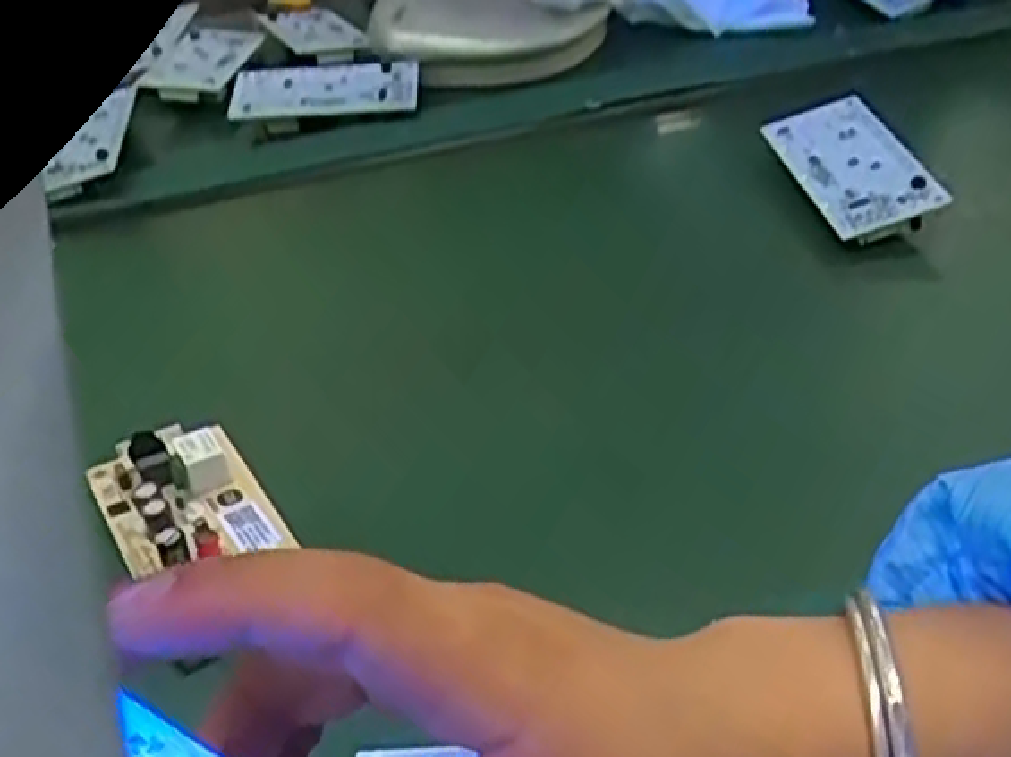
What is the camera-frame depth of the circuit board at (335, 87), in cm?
67.5
